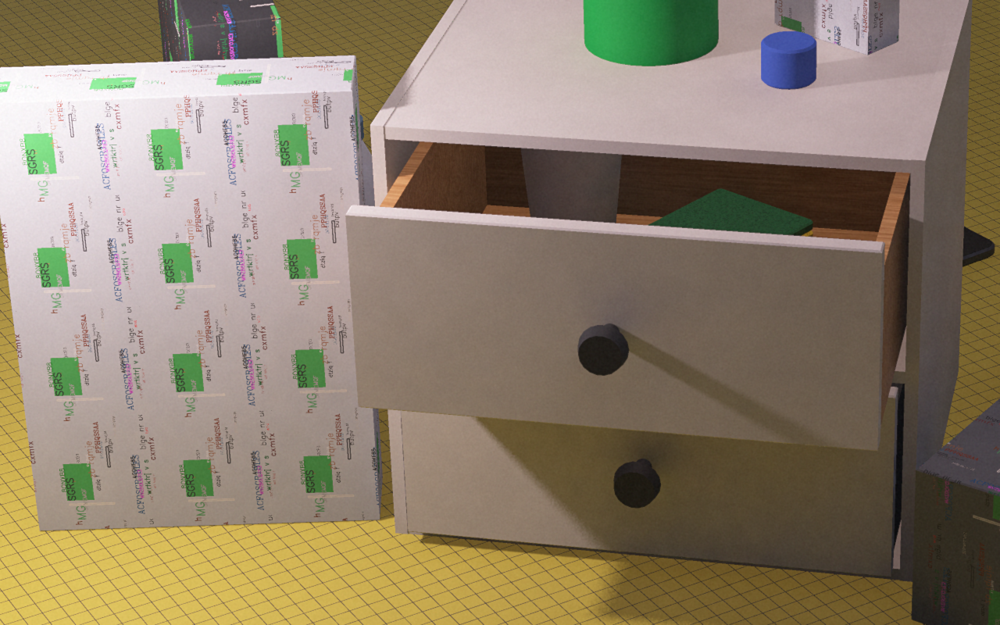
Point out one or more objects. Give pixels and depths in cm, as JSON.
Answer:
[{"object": "cylinder", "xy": [788, 60], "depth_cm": 173.5}]

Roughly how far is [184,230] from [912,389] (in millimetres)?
429

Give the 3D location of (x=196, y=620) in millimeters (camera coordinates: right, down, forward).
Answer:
(-176, 179, 1767)

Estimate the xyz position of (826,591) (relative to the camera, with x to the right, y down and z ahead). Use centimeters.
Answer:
(19.0, 16.3, 177.0)

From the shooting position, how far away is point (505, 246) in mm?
1629

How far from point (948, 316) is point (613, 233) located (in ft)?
1.167

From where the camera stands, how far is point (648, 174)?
1886mm

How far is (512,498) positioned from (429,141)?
0.747 ft

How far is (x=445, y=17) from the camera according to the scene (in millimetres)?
1862

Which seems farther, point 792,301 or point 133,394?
point 133,394

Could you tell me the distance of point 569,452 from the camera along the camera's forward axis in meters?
1.777

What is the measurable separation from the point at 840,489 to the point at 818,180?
0.708 ft

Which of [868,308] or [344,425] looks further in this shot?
[344,425]

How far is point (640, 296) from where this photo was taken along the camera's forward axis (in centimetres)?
162.4

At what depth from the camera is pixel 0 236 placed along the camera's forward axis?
2237mm

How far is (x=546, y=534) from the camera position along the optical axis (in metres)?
1.807

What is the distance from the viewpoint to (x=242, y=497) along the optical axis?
1.851 metres

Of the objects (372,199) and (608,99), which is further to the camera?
(372,199)
